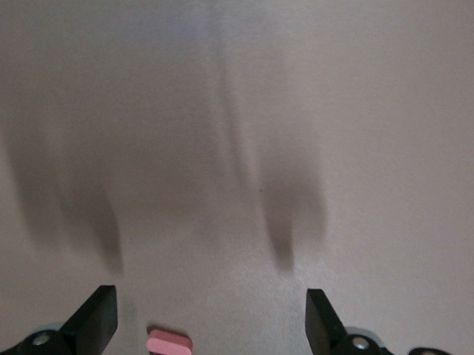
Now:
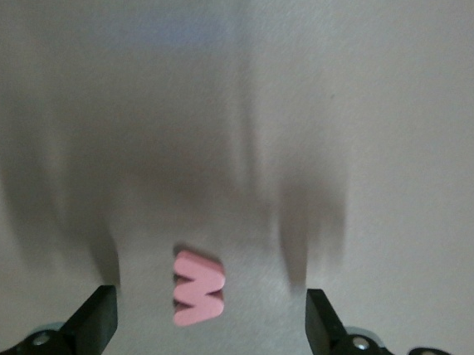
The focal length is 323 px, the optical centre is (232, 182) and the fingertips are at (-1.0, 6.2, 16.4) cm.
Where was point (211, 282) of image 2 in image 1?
out of view
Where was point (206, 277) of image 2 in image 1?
[175, 352]
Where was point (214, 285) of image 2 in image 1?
out of view
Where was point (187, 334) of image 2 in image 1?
out of view
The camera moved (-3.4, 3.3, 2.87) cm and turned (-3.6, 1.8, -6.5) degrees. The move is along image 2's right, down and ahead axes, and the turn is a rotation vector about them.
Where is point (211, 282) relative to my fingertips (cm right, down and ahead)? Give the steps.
In image 1: out of view, so can't triangulate
Depth by eye: about 15.0 cm
Right of the camera = (x - centre x) * depth / focal length = (211 - 232) * 15.0 / 323 = -1.0 cm
Down from the camera = (y - centre y) * depth / focal length = (282 - 182) * 15.0 / 323 = 4.6 cm
Offset = (right, down, depth) - fingertips = (-1.0, 4.6, 15.0) - (-1.0, 6.2, 16.4) = (0.0, -1.6, -1.4) cm
If I closed now, would that point be between the fingertips? maybe
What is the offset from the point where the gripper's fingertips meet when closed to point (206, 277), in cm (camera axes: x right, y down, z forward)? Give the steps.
In image 1: (175, 352)
Lens distortion: small
With the camera's turn undone = (175, 352) rotated by (3.6, -1.8, 6.5) degrees = (149, 320)
Disparity in x = 149 - 206 = -57 px
Pixels from centre = 149 - 232 = -83 px
Depth = (focal length * move right - pixels from centre * move ahead) / disparity = (323 * (-3.4) - (-83) * 2.87) / (-57) = (-1098.2 - (-238.21)) / (-57) = -859.99 / (-57) = 15.1 cm
Right of the camera = (x - centre x) * depth / focal length = (206 - 232) * 15.1 / 323 = -1.2 cm
Down from the camera = (y - centre y) * depth / focal length = (277 - 182) * 15.1 / 323 = 4.4 cm
Offset = (right, down, depth) - fingertips = (-1.2, 4.4, 15.1) - (-1.0, 6.2, 16.4) = (-0.2, -1.8, -1.3) cm
If I closed now, would that point be between the fingertips? no
